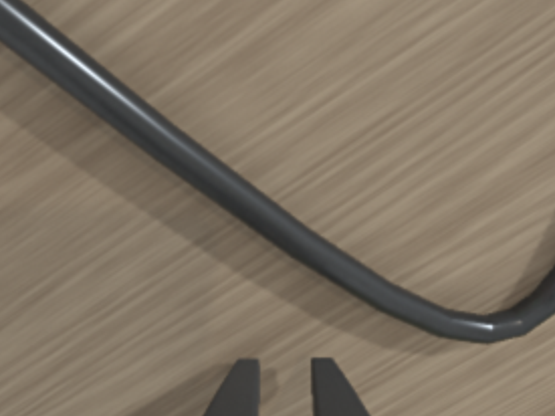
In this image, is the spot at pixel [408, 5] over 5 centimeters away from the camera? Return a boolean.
True
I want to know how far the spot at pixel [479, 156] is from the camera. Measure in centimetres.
13
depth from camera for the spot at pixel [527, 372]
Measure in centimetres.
16
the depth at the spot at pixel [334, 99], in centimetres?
11
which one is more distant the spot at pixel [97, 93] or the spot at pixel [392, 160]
spot at pixel [392, 160]
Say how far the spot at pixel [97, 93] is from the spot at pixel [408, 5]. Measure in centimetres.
5
